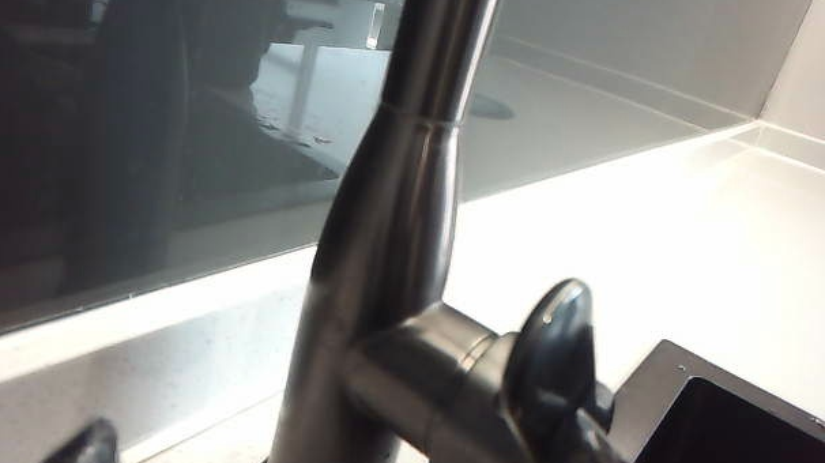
Question: How far does the hand need to go straight ahead to be even with the faucet located at (448, 399)? Roughly is fine.
Answer: 48 mm.

Question: Do I correct left or right to get aligned with the faucet located at (448, 399)?
Answer: Right.

